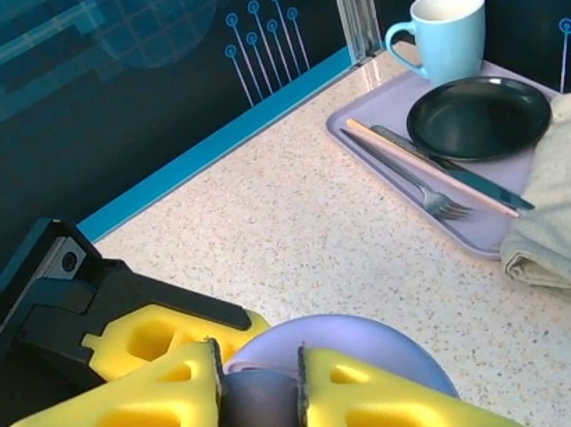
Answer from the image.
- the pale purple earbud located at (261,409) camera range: 9cm
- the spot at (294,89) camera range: 82cm
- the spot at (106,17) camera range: 63cm
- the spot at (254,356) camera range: 11cm
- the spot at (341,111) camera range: 71cm
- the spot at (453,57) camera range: 65cm
